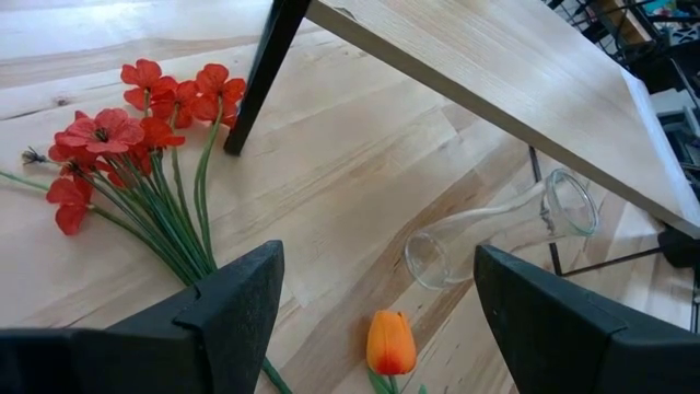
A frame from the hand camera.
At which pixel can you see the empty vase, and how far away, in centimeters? <499, 228>, 30.6 centimeters
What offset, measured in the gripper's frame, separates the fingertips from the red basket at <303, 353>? This photo doesn't show any red basket.
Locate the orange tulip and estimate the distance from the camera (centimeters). <392, 342>, 25.0 centimeters
